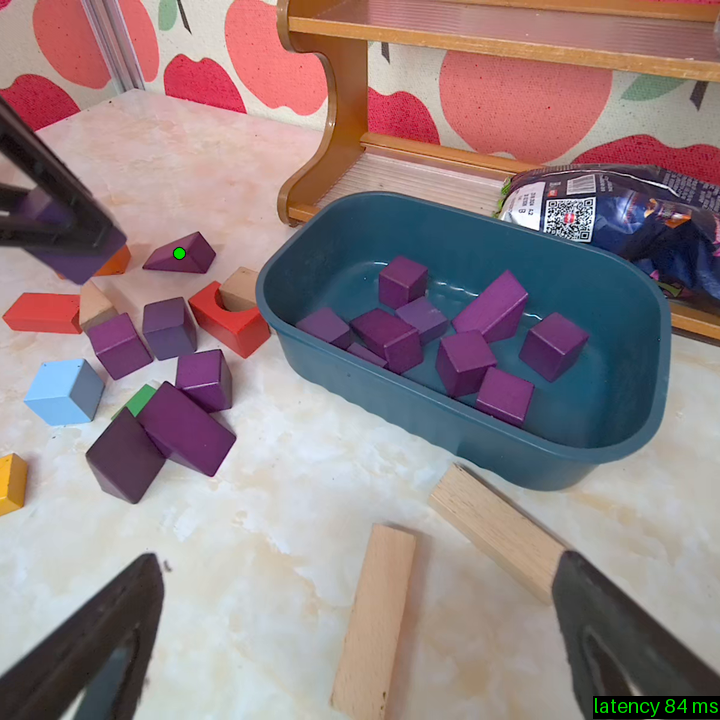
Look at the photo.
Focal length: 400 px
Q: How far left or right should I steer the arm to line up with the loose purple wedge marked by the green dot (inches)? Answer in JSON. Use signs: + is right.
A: {"right_in": -6.4}
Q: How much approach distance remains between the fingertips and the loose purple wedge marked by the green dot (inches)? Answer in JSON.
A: {"estimate_in": 11.9}
